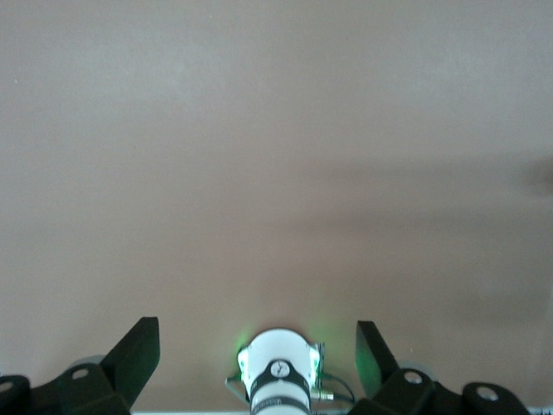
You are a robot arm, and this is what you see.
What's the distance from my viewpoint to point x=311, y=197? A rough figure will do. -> About 0.68 m
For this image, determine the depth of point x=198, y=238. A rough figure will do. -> About 0.70 m
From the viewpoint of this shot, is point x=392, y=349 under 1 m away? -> Yes
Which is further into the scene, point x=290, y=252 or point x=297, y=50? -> Point x=290, y=252
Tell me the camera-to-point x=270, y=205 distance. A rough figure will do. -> About 0.68 m
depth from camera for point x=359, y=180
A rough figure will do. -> About 0.67 m
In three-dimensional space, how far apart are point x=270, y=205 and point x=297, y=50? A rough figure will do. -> About 0.29 m
